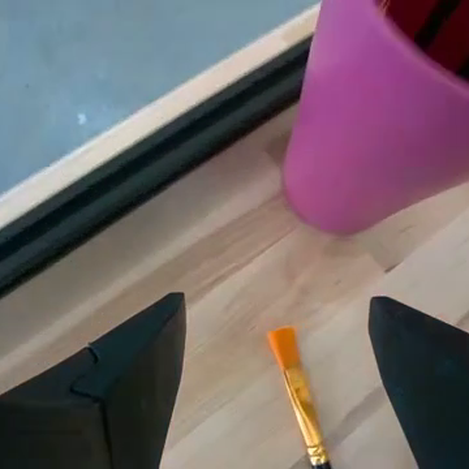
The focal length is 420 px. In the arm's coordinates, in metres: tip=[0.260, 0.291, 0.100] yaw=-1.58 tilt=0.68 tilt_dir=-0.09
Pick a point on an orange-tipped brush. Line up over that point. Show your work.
Orange-tipped brush: pixel (295, 394)
Going straight down, the gripper lands at: (252, 342)
Error right in the image ≈ 0.018 m
Error up in the image ≈ -0.022 m
Image right, in the arm's axes = (cos(yaw), sin(yaw)) = (cos(-1.58), sin(-1.58)) = (-0.009, -1.000)
Image up, in the arm's axes = (-sin(yaw), cos(yaw)) = (1.000, -0.009)
Move = error right × image right + error up × image up = 0.018 × (-0.009, -1.000) + (-0.022) × (1.000, -0.009) = (-0.022, -0.018) m
Goal = tip + move = (0.260, 0.291) + (-0.022, -0.018) = (0.238, 0.273) m
Distance to move = √((-0.022)² + (-0.018)²) = 0.028 m
Lined up before the move (within 0.02 m)? 0.028 ≥ 0.02, so no
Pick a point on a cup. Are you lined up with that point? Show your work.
Cup: pixel (433, 97)
Going straight down, the gripper lands at: (252, 342)
Error right in the image ≈ 0.029 m
Error up in the image ≈ 0.039 m
Image right, in the arm's axes = (cos(yaw), sin(yaw)) = (cos(-1.58), sin(-1.58)) = (-0.009, -1.000)
Image up, in the arm's axes = (-sin(yaw), cos(yaw)) = (1.000, -0.009)
Move = error right × image right + error up × image up = 0.029 × (-0.009, -1.000) + 0.039 × (1.000, -0.009) = (0.039, -0.029) m
Goal = tip + move = (0.260, 0.291) + (0.039, -0.029) = (0.299, 0.262) m
Distance to move = √(0.039² + (-0.029)²) = 0.049 m
Lined up (within 0.02 m)? 0.049 ≥ 0.02, so no
